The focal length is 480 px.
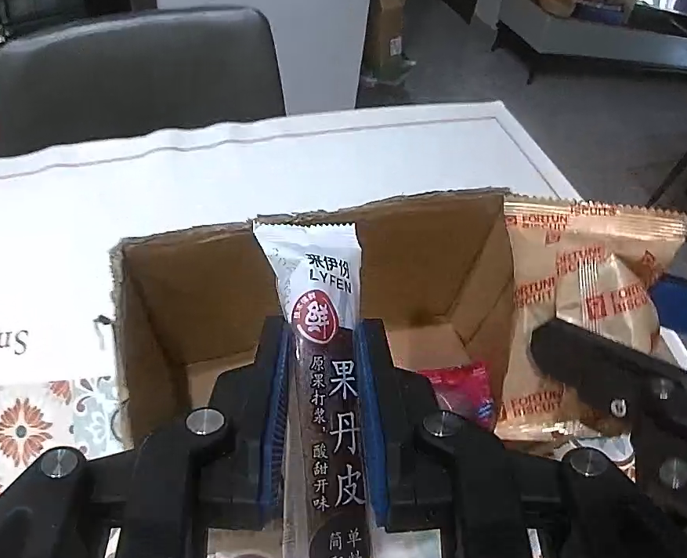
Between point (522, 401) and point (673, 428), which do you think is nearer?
point (673, 428)

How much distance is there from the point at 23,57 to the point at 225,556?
1.824ft

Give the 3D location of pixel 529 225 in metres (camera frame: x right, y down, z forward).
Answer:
(0.059, -0.015, 0.143)

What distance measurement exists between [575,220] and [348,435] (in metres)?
0.09

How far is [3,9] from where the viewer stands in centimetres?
93.3

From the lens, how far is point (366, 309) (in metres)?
0.34

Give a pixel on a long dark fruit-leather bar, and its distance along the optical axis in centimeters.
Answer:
(328, 383), 11.7 centimeters

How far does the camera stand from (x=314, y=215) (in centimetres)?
24.8

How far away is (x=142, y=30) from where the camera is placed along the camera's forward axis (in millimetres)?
474

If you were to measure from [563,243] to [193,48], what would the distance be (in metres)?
0.51

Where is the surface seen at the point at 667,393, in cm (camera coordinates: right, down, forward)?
(7.4, 2.9, 9.0)

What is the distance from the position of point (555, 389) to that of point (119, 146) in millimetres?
499

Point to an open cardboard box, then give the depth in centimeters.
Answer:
(171, 306), 27.1 centimeters

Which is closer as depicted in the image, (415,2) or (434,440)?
(434,440)

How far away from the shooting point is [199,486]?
7.5cm

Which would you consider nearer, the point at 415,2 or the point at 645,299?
the point at 645,299

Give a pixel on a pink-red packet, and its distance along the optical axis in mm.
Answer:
[457,386], 325 mm

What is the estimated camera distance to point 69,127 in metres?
0.49

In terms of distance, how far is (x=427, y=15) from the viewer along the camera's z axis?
2.46 m

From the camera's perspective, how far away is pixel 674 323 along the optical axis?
0.13m
